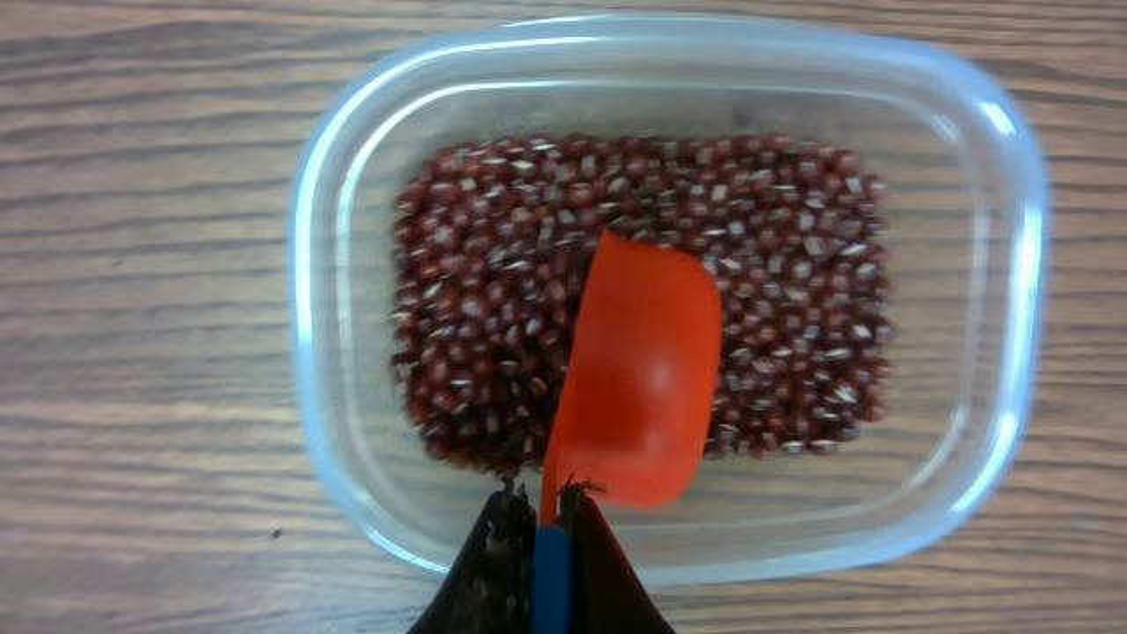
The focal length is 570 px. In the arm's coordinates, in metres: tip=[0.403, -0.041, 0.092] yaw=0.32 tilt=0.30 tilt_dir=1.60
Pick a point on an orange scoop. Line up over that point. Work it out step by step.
Orange scoop: pixel (636, 402)
Where the gripper would land: (539, 409)
Offset right in the picture ≈ 0.019 m
Offset up in the picture ≈ 0.012 m
Picture right, in the arm's axes = (cos(yaw), sin(yaw)) = (cos(0.32), sin(0.32)) = (0.949, 0.315)
Picture up, in the arm's axes = (-sin(yaw), cos(yaw)) = (-0.315, 0.949)
Move = offset right * picture right + offset up * picture up = 0.019 * (0.949, 0.315) + 0.012 * (-0.315, 0.949) = (0.014, 0.017) m
New position = tip + move = (0.403, -0.041) + (0.014, 0.017) = (0.417, -0.024) m
Length of the move = sqrt(0.014^2 + 0.017^2) = 0.022 m
Lined up already (within 0.02 m)? 0.022 >= 0.02, so no
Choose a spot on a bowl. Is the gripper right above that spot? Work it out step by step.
Bowl: pixel (631, 73)
Where the gripper would land: (539, 409)
Offset right in the picture ≈ 0.031 m
Offset up in the picture ≈ 0.098 m
Picture right, in the arm's axes = (cos(yaw), sin(yaw)) = (cos(0.32), sin(0.32)) = (0.949, 0.315)
Picture up, in the arm's axes = (-sin(yaw), cos(yaw)) = (-0.315, 0.949)
Move = offset right * picture right + offset up * picture up = 0.031 * (0.949, 0.315) + 0.098 * (-0.315, 0.949) = (-0.001, 0.103) m
New position = tip + move = (0.403, -0.041) + (-0.001, 0.103) = (0.402, 0.062) m
Length of the move = sqrt((-0.001)^2 + 0.103^2) = 0.103 m
Lined up (within 0.02 m)? 0.103 >= 0.02, so no
